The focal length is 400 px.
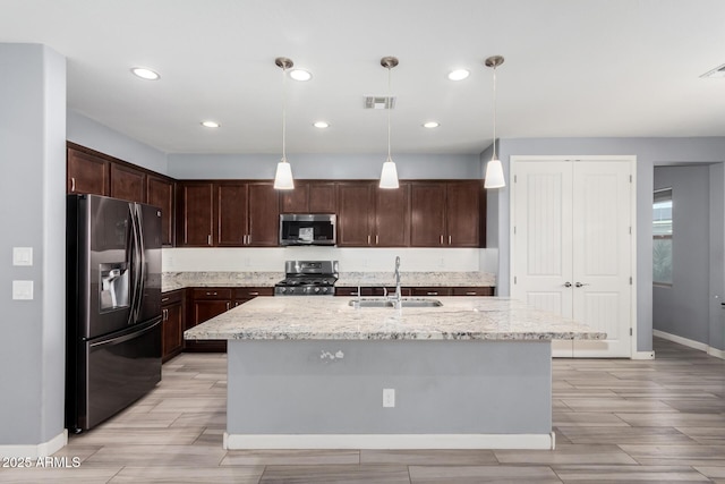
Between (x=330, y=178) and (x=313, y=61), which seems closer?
(x=313, y=61)

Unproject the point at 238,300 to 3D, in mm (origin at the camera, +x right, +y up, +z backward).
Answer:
(-1564, -743, -5105)

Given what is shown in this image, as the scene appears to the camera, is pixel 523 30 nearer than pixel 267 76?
Yes

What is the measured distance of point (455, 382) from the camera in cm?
263

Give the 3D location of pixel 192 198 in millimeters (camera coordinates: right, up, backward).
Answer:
(-2275, 574, -5402)

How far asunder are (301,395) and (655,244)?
6.12 m

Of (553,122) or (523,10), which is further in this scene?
(553,122)

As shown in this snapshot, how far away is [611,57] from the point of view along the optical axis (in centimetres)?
274

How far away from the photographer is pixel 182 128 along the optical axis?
4406 mm

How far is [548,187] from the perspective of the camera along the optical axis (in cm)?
477

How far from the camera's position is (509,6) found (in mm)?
2170

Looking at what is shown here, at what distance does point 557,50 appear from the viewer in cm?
264

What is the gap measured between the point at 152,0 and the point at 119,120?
2.46m

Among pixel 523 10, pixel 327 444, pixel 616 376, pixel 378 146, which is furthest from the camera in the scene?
pixel 378 146

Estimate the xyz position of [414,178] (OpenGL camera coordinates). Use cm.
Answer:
(71, 87, -558)

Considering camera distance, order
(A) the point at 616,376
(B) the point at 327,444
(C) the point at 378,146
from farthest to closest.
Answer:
1. (C) the point at 378,146
2. (A) the point at 616,376
3. (B) the point at 327,444

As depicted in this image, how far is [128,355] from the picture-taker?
3273 millimetres

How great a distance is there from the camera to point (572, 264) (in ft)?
15.6

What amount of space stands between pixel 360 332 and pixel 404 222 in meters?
3.36

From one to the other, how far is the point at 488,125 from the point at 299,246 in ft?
9.45

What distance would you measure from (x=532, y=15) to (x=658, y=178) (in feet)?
16.4

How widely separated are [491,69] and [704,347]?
15.7 ft

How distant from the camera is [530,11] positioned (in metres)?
2.22
